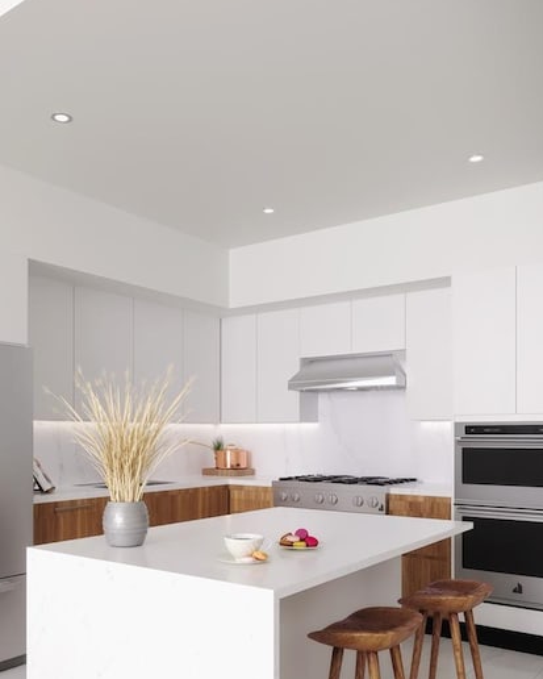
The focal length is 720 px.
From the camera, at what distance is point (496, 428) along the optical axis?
174 inches

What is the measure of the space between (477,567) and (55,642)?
9.51 ft

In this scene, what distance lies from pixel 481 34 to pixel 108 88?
4.93ft

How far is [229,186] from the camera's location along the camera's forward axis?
437cm

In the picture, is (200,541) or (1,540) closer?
(200,541)

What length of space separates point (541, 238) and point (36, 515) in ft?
11.1

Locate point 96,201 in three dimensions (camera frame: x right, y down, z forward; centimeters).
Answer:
(-111, -87, 455)

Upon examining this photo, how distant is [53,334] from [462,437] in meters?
2.73

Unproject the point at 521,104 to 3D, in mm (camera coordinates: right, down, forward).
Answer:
(1114, -1045, 3397)

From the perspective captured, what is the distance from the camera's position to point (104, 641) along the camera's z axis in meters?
2.16

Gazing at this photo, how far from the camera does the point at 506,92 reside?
3279mm

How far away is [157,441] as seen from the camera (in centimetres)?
250

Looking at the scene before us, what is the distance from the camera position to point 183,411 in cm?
572

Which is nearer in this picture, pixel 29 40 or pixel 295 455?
pixel 29 40

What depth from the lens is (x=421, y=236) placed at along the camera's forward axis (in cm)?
487

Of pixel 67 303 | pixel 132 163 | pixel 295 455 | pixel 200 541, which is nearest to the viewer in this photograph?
pixel 200 541

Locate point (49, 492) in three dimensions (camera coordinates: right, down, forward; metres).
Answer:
(-1.42, 0.98, 4.44)

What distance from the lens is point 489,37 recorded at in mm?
2825

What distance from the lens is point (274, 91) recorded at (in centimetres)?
319

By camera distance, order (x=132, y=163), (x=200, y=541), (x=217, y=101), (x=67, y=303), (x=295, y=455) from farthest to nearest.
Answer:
(x=295, y=455)
(x=67, y=303)
(x=132, y=163)
(x=217, y=101)
(x=200, y=541)

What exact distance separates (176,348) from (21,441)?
6.63 ft

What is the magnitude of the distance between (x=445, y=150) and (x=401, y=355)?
1.73 m

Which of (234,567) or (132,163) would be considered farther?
(132,163)
